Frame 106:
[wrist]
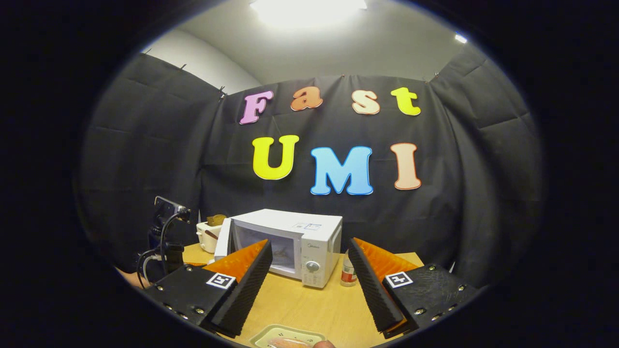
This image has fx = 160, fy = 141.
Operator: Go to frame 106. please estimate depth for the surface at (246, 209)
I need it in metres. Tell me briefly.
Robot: I'd estimate 1.007 metres.
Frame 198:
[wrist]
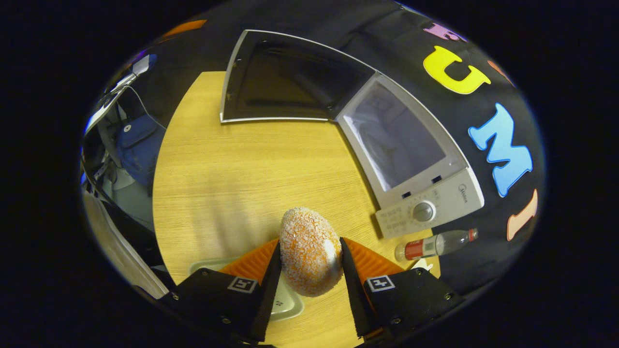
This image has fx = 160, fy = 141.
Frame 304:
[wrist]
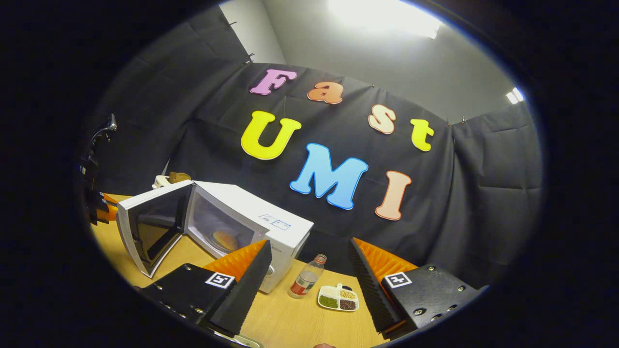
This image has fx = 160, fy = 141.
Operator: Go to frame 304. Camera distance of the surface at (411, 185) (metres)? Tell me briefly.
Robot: Estimated at 0.734 metres.
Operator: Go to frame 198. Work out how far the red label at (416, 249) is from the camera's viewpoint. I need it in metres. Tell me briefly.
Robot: About 0.257 metres from the camera.
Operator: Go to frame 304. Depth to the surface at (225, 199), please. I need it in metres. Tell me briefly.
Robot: 0.442 metres from the camera.
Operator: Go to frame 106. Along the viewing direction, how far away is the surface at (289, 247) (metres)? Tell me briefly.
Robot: It's roughly 0.518 metres from the lens.
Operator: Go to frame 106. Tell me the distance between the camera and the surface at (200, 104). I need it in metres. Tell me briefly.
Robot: 1.083 metres, roughly.
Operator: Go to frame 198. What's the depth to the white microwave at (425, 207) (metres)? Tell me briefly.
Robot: Somewhere near 0.208 metres.
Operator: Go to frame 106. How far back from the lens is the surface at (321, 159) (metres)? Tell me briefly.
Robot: Looks like 0.893 metres.
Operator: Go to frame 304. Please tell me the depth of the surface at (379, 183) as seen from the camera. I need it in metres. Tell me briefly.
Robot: Maybe 0.768 metres.
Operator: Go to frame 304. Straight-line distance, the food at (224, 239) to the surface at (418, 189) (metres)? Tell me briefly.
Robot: Roughly 0.965 metres.
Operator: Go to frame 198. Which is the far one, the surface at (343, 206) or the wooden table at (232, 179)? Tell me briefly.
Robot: The surface at (343, 206), it's more distant.
